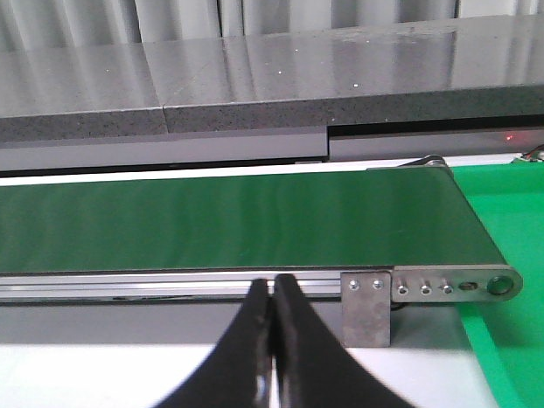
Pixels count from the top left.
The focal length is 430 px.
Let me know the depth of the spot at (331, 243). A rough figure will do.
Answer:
It's about 0.32 meters away.
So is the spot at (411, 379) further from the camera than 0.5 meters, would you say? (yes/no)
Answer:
No
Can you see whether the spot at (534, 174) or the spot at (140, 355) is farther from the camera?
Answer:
I'd go with the spot at (534, 174).
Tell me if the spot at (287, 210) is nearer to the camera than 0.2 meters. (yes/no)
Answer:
No
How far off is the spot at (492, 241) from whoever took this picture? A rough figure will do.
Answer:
Maybe 0.30 meters.
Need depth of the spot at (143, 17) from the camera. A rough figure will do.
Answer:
Approximately 1.15 meters.
